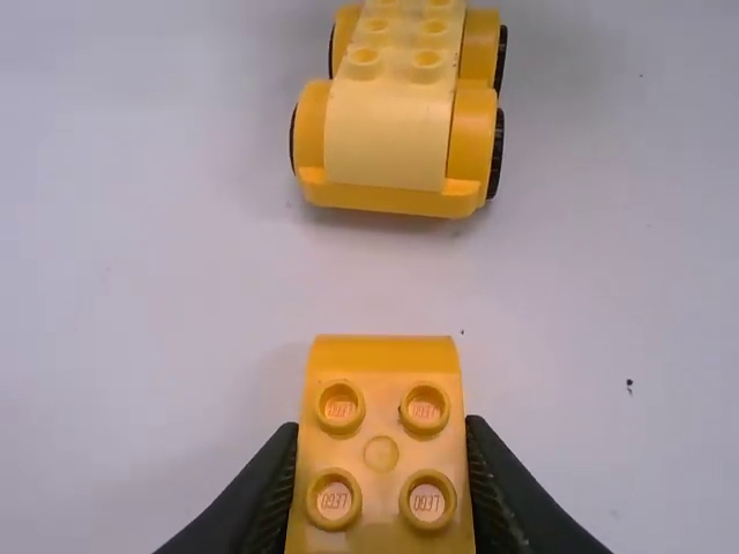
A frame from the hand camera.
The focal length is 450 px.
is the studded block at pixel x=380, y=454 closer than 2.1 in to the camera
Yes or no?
no
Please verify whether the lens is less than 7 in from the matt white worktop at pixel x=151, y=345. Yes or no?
yes
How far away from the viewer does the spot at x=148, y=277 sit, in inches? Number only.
5.4
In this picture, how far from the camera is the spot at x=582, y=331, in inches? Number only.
4.7
